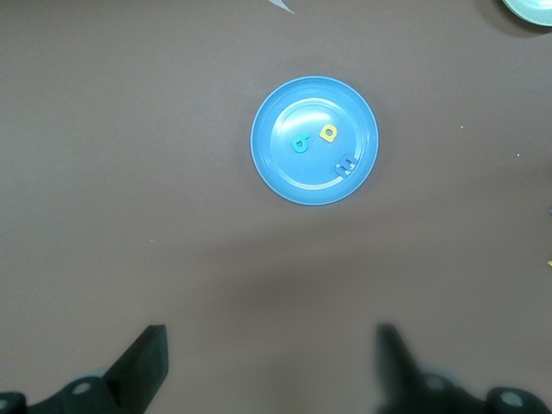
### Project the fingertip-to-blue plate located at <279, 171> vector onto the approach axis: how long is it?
40.8 centimeters

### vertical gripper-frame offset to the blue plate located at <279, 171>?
Up: 7.0 centimeters

